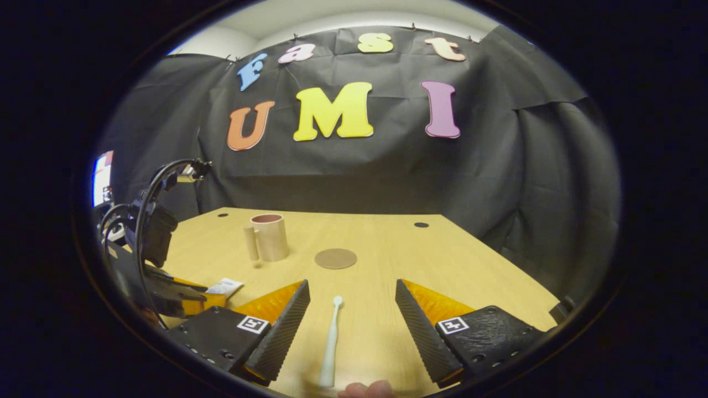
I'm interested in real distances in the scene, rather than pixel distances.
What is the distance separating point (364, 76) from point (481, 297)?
96.8 centimetres

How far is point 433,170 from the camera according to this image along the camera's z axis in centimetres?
63.0

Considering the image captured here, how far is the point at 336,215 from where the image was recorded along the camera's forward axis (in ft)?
2.23

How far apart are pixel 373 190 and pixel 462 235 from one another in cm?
38.3

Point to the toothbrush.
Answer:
(331, 342)

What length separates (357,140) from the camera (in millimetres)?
661

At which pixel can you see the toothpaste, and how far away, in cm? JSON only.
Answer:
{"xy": [224, 287], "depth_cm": 20.7}

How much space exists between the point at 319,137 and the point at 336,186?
0.804 ft

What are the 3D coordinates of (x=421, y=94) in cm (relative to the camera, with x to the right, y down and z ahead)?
(27.5, -52.8, 57.4)

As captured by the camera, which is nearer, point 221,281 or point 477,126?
point 221,281

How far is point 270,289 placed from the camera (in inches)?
9.29

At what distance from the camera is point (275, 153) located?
0.72 meters

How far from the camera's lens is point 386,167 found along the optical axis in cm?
66.0

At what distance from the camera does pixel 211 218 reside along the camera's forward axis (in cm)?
60.8

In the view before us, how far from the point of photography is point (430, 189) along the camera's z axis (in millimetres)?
650

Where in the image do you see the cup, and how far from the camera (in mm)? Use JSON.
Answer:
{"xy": [269, 237], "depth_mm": 319}

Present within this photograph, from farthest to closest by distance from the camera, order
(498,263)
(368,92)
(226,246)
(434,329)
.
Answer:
(368,92) → (226,246) → (498,263) → (434,329)

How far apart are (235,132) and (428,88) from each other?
3.369 feet

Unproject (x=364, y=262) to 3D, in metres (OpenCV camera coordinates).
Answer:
(0.016, 0.133, 0.338)

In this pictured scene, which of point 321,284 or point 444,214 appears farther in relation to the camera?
point 444,214
